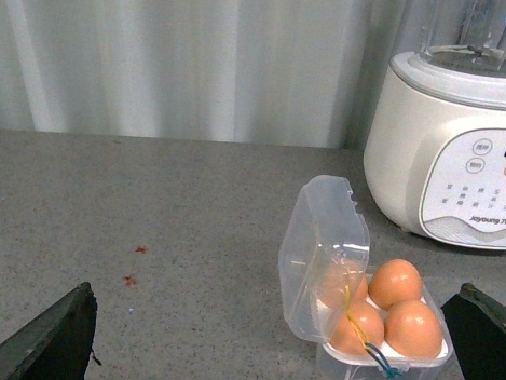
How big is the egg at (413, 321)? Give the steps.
Physical span ≈ 4.3 cm
Opposite edges: (413, 299), (413, 357)
Span in the image = 357 − 299 = 58 px
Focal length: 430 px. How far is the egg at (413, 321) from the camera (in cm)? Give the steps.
Depth = focal length × physical span / span in the image = 430 × 4.3 / 58 = 31.9 cm
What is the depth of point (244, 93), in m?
0.668
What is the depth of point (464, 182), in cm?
42.0
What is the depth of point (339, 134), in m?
0.699
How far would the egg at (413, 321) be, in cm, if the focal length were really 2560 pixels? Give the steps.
Depth = focal length × physical span / span in the image = 2560 × 4.3 / 58 = 189.8 cm
